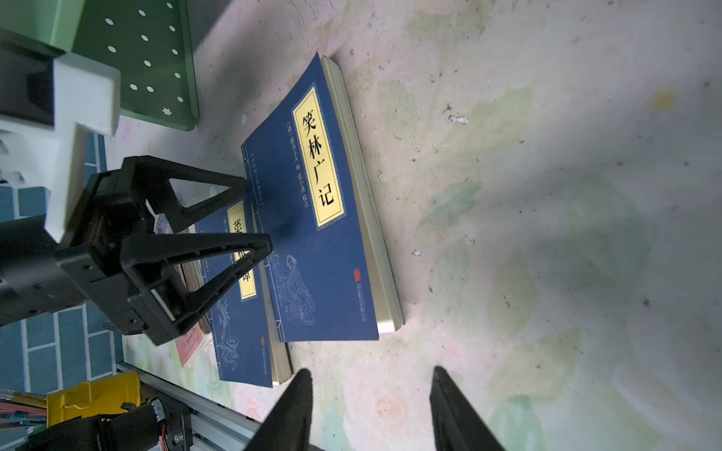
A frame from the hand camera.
> Quick one: depth of the spot at pixel (237, 91)?
a: 27.3 centimeters
b: 6.4 centimeters
c: 13.2 centimeters
a: 27.3 centimeters
> Can you tell how far the spot at pixel (615, 418) is from the camera?
a: 23.1 centimeters
b: 5.6 centimeters
c: 11.4 centimeters
d: 2.8 centimeters
c: 11.4 centimeters
> how far away is the spot at pixel (334, 146) from the spot at pixel (111, 398)
a: 92.0 centimeters
b: 62.5 centimeters
b: 62.5 centimeters
> So how far away from us is the spot at pixel (334, 146) in this picture?
a: 62.6 centimeters
b: 33.3 centimeters
c: 17.7 centimeters
d: 9.4 centimeters
c: 17.7 centimeters
